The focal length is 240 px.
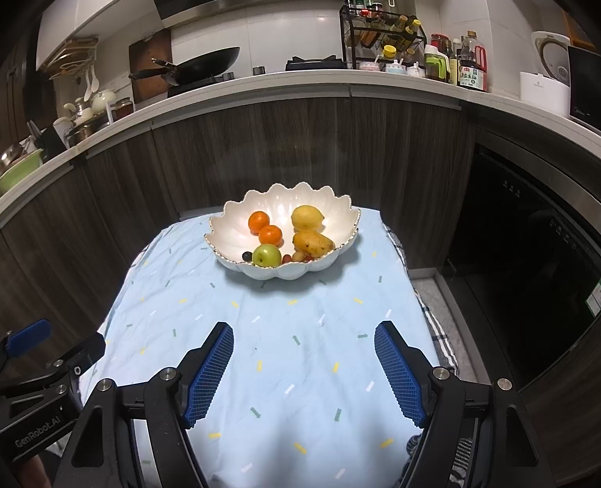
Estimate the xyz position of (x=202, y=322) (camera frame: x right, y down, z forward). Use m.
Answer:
(-0.151, 0.119, 0.336)

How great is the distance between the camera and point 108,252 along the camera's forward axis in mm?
778

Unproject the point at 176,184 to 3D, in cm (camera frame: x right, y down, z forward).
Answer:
(-40.4, -20.0, 69.7)

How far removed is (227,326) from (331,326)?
23.4 cm

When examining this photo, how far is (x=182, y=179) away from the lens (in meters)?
0.690

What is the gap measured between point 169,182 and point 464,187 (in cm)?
97.6

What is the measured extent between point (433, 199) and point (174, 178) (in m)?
0.860

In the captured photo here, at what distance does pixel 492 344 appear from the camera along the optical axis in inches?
20.86

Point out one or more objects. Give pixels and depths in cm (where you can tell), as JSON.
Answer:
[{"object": "green apple", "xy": [266, 255], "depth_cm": 38.4}, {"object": "white scalloped bowl", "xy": [237, 222], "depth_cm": 50.6}, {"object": "spice rack", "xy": [378, 33]}, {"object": "dark appliance door", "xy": [534, 272]}, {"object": "white counter", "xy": [300, 79], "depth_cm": 51.0}, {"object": "mango", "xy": [312, 243], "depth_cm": 41.2}]

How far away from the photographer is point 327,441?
188 mm

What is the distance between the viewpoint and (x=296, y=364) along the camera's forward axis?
27.4cm

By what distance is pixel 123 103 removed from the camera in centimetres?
82.8

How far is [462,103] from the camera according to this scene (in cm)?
52.1

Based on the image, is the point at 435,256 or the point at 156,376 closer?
the point at 156,376

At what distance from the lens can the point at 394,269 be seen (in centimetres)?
38.0

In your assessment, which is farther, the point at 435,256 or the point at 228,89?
the point at 435,256

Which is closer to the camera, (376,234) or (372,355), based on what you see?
(372,355)

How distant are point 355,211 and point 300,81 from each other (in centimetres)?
37.8
